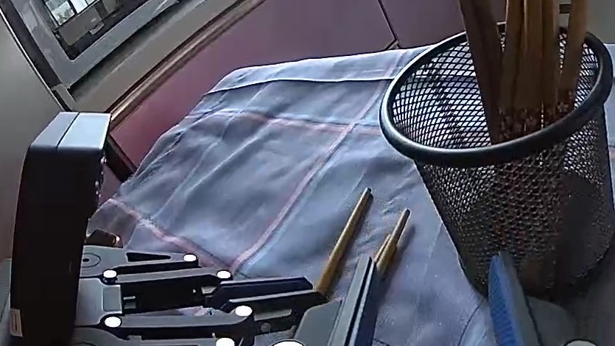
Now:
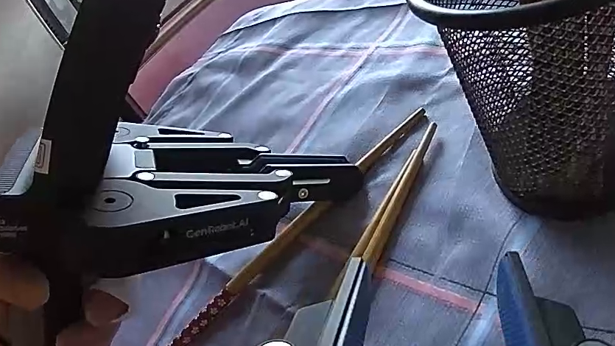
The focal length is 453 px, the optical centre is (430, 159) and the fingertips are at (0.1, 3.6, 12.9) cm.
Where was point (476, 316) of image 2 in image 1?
out of view
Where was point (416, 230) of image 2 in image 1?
[390, 310]
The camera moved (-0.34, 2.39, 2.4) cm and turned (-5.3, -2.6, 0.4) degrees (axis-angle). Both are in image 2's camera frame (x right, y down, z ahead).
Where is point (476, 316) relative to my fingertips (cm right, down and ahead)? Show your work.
Match in image 1: out of view, so can't triangulate
Depth by eye ~ 16.4 cm
Right of the camera ~ 1.8 cm
Down from the camera ~ 6.0 cm
From the fingertips = (right, down, depth) - fingertips = (1.8, 6.0, 16.4) - (0.1, 3.6, 12.9) = (1.7, 2.4, 3.5) cm
Between the fingers? no
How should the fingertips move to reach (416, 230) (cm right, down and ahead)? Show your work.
Match in image 1: (390, 310)
Lens distortion: too large to triangulate
Depth by eye ~ 20.4 cm
Right of the camera = (x - centre x) * depth / focal length = (416 - 430) * 20.4 / 453 = -0.6 cm
Down from the camera = (y - centre y) * depth / focal length = (230 - 159) * 20.4 / 453 = 3.2 cm
From the fingertips = (right, down, depth) - fingertips = (-0.6, 3.2, 20.4) - (0.1, 3.6, 12.9) = (-0.7, -0.4, 7.5) cm
Between the fingers? no
